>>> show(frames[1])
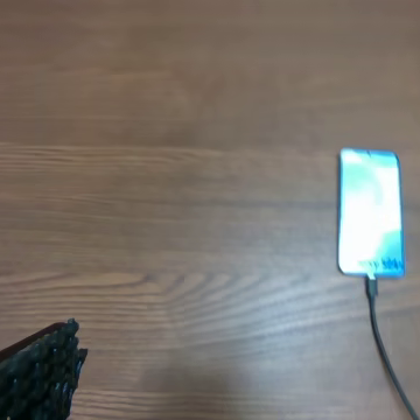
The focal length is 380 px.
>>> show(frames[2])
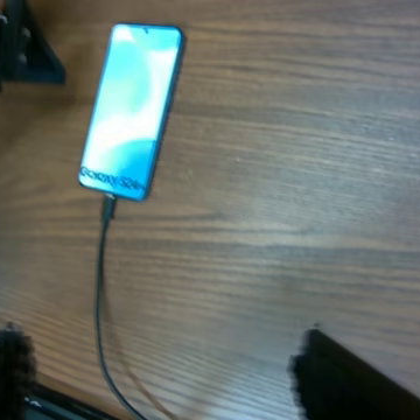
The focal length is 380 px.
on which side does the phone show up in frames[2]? left
